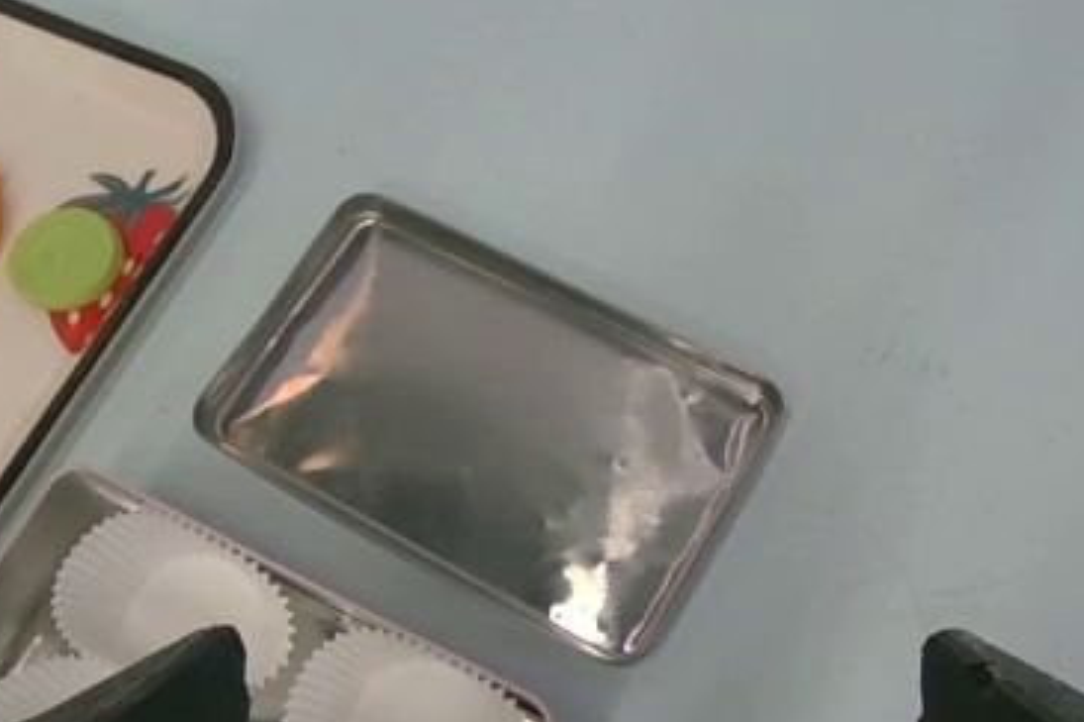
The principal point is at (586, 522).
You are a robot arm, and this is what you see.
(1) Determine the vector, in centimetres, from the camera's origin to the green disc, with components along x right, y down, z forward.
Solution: (-20.4, -10.3, 45.6)
